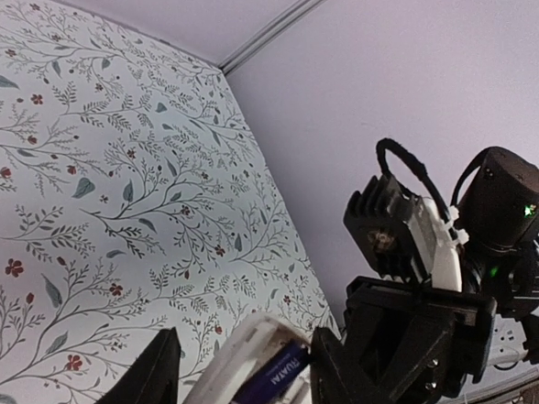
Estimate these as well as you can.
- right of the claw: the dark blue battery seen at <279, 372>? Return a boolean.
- true
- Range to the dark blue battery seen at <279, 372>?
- about 8.5 cm
